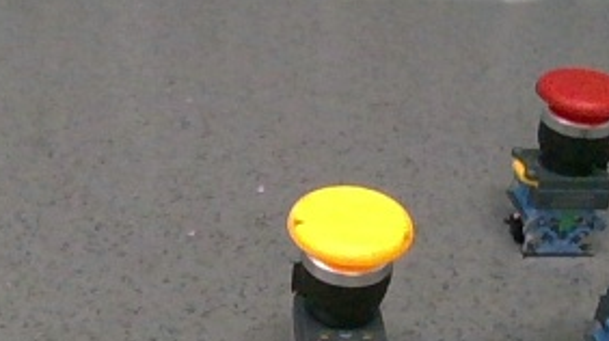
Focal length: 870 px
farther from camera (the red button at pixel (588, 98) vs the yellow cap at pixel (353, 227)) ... the red button
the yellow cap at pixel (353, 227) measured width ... 3.9 cm
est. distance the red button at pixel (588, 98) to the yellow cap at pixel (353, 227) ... 13.6 cm
